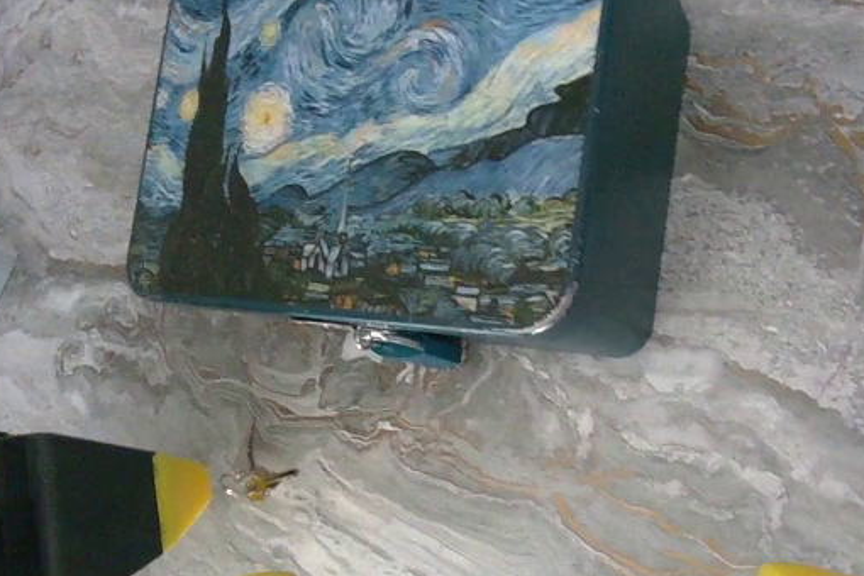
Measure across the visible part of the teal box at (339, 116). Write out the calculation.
Physical size ≈ 18.3 cm
Endpoints: (156, 93), (673, 158)
Size in the image = sqrt((673 - 156)^2 + (158 - 93)^2) = 521 px
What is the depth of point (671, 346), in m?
0.218
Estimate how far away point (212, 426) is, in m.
0.313
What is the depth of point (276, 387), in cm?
29.7
